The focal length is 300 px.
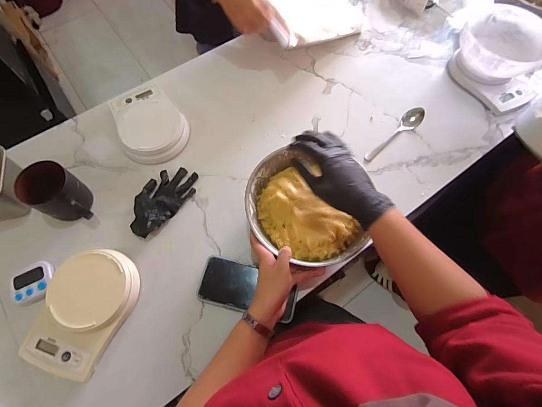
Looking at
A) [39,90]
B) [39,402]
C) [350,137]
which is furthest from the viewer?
[39,90]

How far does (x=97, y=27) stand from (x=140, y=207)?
1.89 metres

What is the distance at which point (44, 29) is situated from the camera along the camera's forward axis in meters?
1.78

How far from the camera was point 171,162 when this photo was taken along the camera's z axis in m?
0.60

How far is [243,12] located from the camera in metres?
0.58

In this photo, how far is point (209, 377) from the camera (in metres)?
0.38

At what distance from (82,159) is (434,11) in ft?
3.08

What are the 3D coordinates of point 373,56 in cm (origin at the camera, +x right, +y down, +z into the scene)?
(25.4, -36.2, 73.0)

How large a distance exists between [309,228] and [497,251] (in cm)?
53.8

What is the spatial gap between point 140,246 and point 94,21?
1990 millimetres

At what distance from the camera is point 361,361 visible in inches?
9.89

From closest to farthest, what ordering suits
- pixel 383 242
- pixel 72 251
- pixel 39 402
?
pixel 383 242 → pixel 39 402 → pixel 72 251

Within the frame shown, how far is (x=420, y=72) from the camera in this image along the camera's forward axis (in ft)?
2.35

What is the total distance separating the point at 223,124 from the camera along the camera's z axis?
0.65m

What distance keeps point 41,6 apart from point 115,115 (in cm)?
182.0

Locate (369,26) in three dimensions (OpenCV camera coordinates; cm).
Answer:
(25.2, -45.4, 76.2)

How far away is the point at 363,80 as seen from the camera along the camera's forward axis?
700mm

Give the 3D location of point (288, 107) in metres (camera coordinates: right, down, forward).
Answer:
(0.040, -0.217, 0.673)

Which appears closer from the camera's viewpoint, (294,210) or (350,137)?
(294,210)

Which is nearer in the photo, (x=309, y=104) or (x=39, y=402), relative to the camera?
(x=39, y=402)

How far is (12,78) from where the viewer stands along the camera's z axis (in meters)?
1.15

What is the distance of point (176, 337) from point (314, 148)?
1.233 ft

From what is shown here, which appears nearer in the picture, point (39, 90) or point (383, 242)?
point (383, 242)
